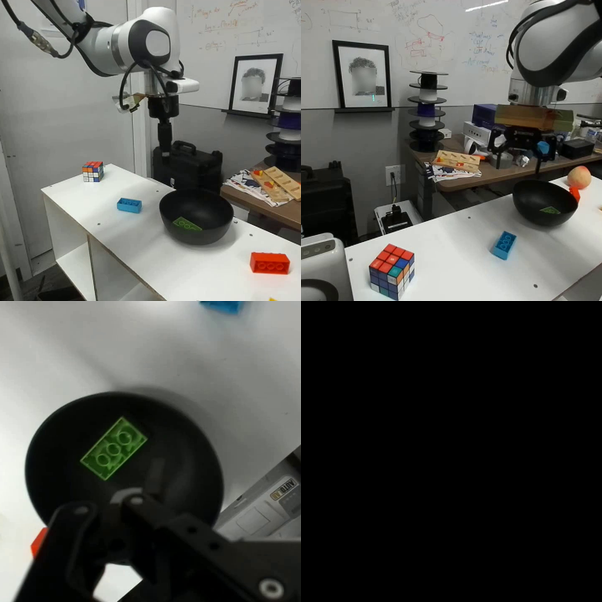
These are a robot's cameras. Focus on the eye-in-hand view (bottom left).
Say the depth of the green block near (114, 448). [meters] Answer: Roughly 0.293 meters
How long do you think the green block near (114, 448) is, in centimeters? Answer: Roughly 5.9 centimeters
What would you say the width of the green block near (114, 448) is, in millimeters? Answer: Roughly 32 millimeters
